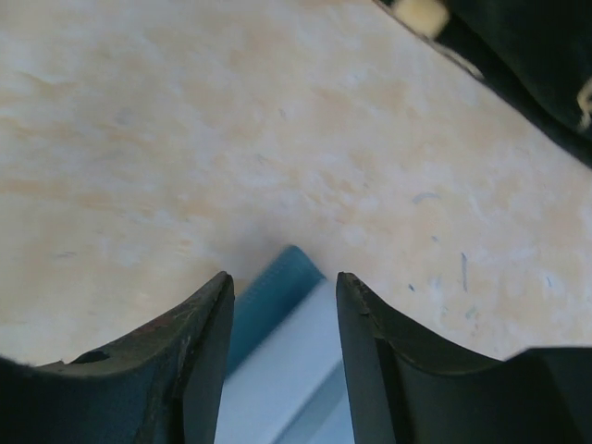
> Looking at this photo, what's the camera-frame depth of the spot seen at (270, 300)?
Roughly 202 mm
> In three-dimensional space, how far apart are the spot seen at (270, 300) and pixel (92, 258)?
Roughly 98 mm
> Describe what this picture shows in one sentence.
Two black gripper fingers are on either side of a blue and pale grey object over a mottled beige surface, with something dark in the top right corner.
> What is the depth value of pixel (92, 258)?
Roughly 212 mm
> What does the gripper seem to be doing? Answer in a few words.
Reaching for or gripping an object
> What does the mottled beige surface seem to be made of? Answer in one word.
Stone
